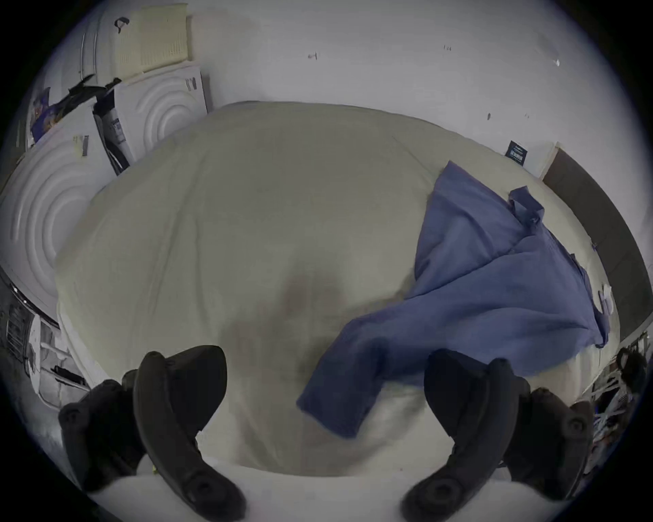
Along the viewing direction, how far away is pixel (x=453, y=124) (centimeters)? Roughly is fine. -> Looks like 72 centimeters.
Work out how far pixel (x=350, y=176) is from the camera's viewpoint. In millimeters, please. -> Maybe 266 millimeters.
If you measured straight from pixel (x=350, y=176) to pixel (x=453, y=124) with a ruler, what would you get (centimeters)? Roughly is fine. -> 100 centimeters or so.
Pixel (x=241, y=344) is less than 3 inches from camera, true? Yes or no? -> no
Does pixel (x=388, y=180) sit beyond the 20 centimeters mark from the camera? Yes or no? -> yes
